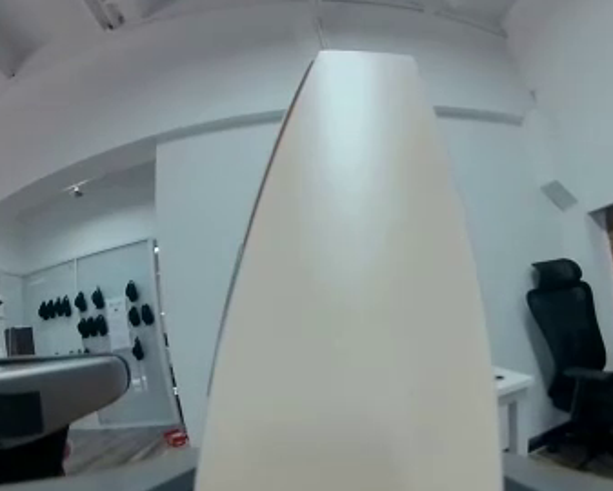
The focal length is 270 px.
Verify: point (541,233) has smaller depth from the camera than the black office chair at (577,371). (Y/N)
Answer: N.
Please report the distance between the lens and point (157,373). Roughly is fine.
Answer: 311 cm.
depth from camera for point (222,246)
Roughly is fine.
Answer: 135 cm.
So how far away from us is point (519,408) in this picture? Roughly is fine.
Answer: 65 cm.
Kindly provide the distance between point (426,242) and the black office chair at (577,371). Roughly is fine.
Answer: 147 cm.
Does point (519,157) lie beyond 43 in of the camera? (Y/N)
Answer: Y.
